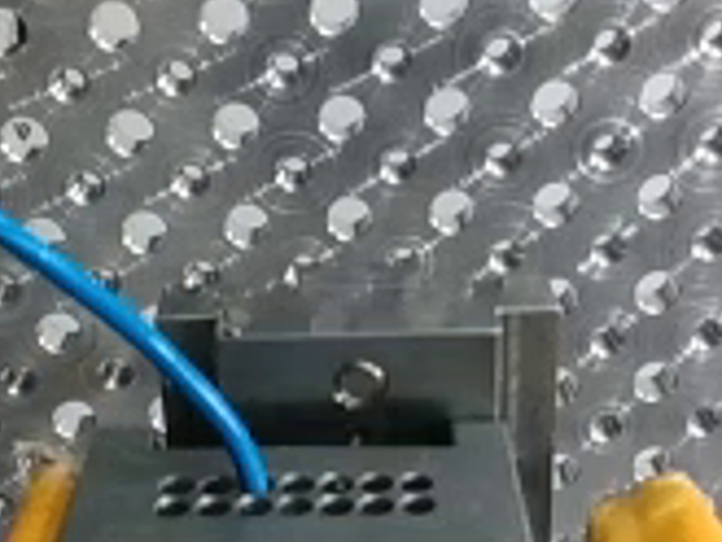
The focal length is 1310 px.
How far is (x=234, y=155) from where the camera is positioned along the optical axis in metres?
0.24

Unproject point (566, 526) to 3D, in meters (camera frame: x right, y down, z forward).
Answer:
(0.042, 0.053, 0.270)

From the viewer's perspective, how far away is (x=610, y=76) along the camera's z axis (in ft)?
0.78

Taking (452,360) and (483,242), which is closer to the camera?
(452,360)

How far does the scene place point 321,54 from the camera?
9.23 inches

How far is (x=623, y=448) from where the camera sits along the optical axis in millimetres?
266

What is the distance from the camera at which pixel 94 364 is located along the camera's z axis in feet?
0.84

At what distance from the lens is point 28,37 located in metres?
0.23

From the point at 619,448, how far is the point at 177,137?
0.354ft

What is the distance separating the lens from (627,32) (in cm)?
23.5

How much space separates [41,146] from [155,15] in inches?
1.28

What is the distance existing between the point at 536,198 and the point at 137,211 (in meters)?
0.07

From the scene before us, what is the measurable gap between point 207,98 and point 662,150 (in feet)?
0.27

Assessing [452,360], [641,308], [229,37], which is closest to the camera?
[452,360]

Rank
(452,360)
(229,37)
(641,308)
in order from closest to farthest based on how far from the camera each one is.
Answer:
(452,360), (229,37), (641,308)

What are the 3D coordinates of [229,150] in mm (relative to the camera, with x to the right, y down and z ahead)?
(-24, -22, 241)

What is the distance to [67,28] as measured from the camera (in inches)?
9.13

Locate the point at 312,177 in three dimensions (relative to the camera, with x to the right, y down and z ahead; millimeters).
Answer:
(-9, -17, 243)

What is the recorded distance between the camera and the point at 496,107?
0.24 meters

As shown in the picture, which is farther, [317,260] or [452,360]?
[317,260]

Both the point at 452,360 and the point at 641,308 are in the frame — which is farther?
the point at 641,308

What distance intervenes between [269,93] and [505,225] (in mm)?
50
